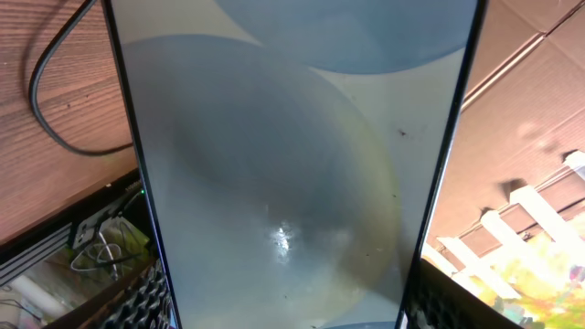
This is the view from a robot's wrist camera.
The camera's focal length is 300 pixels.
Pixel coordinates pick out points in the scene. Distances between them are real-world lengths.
Measure how far pixel (200, 249) and pixel (368, 57) are from each other.
About 6.6 centimeters
Who's closer to the camera, pixel (432, 116) or pixel (253, 279)?
Pixel (432, 116)
What's the distance to pixel (368, 57) from the camera position?
About 6.1 centimeters
does pixel (200, 249) sit closer to the lens than pixel (35, 217) does
Yes
camera to pixel (143, 51) distance pls
About 6.2 centimeters
What's the distance to pixel (190, 83) from the camera position?
About 6.4 centimeters
Using depth, how far is pixel (432, 116) from pixel (190, 83)?
About 5.4 centimeters
